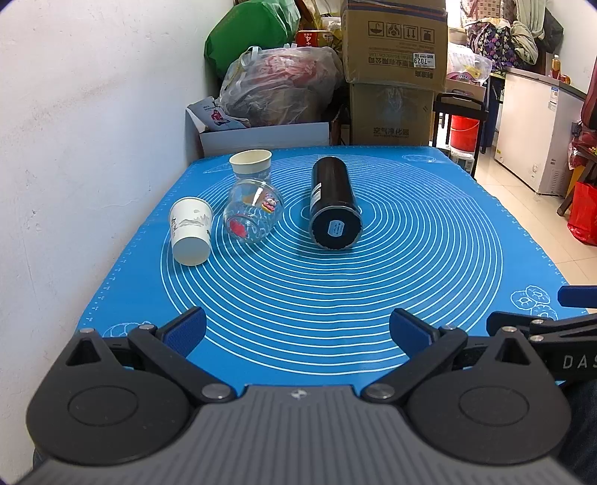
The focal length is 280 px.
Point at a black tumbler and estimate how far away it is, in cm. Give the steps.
Position in the image: (334, 223)
Edge pixels: (310, 202), (356, 204)
Size in the image = √((356 - 310)² + (204 - 202)²) = 46 px
Actual size ≈ 6.0 cm
Distance = focal length · actual size / size in the image = 280 · 6.0 / 46 = 36.5 cm
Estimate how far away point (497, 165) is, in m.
1.817
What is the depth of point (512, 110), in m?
1.536
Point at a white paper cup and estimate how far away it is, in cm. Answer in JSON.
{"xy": [191, 214], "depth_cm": 35.5}
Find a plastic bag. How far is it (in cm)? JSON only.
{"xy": [274, 86], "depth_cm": 69.4}
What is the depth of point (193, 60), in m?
0.668
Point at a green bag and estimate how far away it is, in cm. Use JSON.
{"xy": [268, 24], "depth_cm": 65.0}
